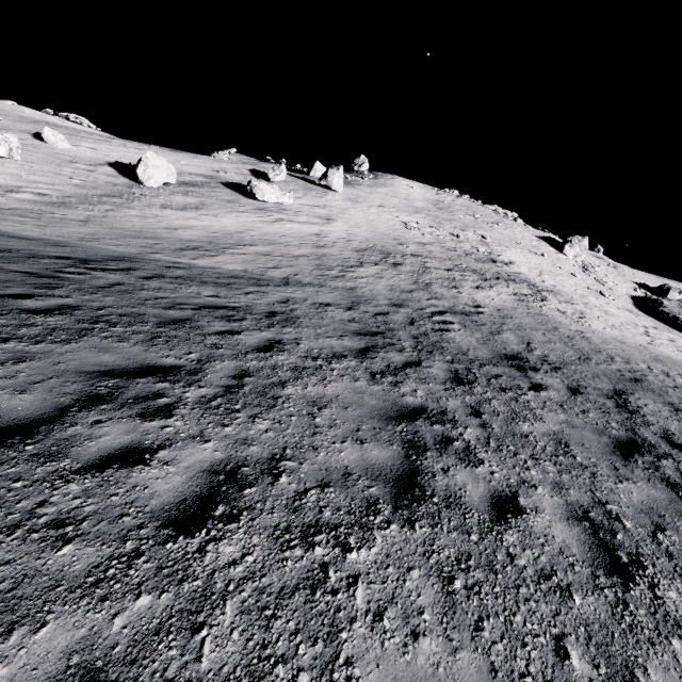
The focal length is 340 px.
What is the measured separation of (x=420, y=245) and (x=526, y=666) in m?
27.3

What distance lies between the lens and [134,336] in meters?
6.14

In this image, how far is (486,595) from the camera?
9.25 ft

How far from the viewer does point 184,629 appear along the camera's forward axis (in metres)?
2.15

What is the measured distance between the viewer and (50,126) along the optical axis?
104 feet

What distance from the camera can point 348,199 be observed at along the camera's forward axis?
3497 cm

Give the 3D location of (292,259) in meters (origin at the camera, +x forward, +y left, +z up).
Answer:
(16.50, 2.35, 3.94)

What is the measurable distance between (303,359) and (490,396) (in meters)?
3.85

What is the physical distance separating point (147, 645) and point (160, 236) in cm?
1706

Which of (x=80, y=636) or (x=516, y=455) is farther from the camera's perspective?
(x=516, y=455)

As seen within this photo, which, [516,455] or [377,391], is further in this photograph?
[377,391]

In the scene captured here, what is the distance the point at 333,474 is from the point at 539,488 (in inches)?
108

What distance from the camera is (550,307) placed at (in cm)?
1809

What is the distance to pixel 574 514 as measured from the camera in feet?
13.3

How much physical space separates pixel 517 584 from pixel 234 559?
242 centimetres

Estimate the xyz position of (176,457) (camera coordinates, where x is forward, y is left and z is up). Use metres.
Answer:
(3.54, 1.71, -1.21)

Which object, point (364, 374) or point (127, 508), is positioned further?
point (364, 374)

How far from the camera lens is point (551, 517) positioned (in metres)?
3.90

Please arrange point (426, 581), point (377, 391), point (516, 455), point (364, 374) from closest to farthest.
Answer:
point (426, 581) → point (516, 455) → point (377, 391) → point (364, 374)

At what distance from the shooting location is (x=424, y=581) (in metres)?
2.82

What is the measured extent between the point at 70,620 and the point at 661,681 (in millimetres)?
4050

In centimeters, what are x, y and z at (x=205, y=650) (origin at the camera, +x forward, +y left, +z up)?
(207, 83, -188)

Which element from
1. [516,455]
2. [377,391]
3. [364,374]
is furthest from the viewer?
[364,374]
